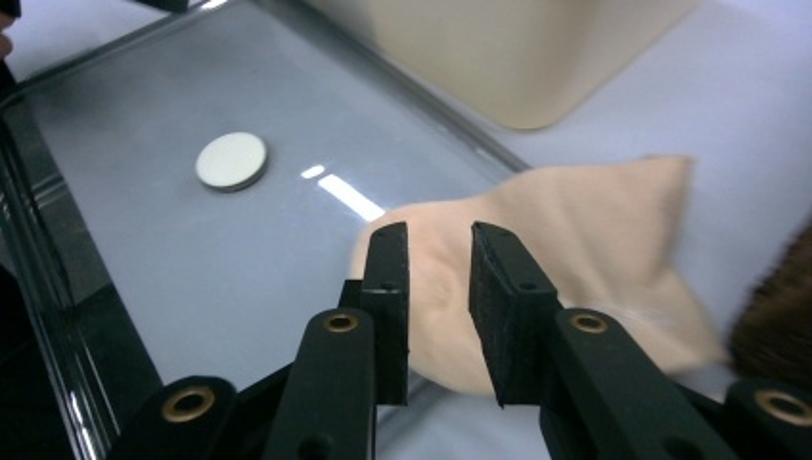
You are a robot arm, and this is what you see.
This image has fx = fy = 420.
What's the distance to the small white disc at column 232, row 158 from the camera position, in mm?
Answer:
207 millimeters
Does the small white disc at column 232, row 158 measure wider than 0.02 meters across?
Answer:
yes
